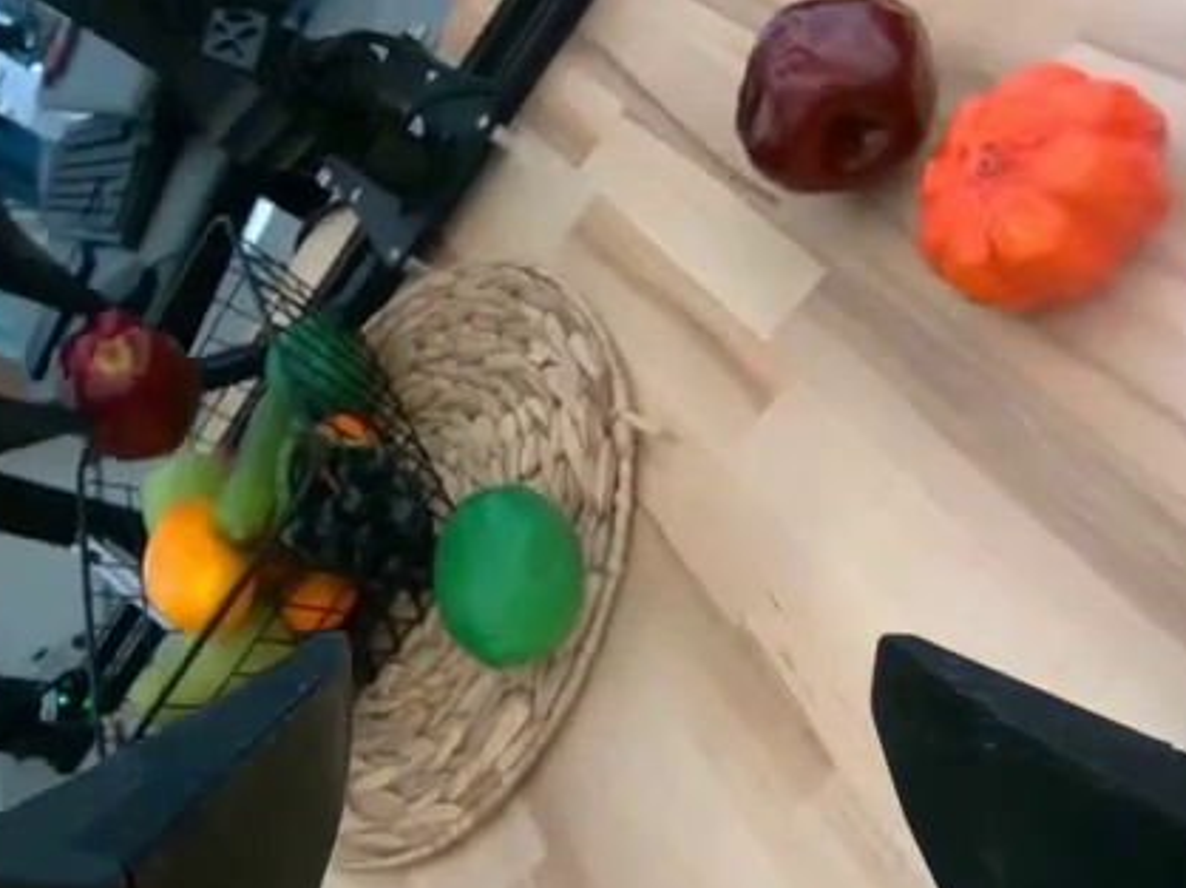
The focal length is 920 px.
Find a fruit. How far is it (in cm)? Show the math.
Location: (841, 89)
Opposite edges: (739, 93), (934, 93)
Size in the image = 934 - 739 = 195 px
True size ≈ 7.5 cm
Depth = focal length × true size / size in the image = 920 × 7.5 / 195 = 35.4 cm
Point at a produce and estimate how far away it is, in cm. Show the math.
Location: (1042, 188)
Opposite edges: (957, 113), (1127, 259)
Size in the image = √((1127 - 957)² + (259 - 113)²) = 224 px
True size ≈ 7.5 cm
Depth = focal length × true size / size in the image = 920 × 7.5 / 224 = 30.8 cm
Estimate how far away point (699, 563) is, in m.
0.412
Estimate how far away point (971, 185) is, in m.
0.305
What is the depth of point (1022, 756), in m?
0.079
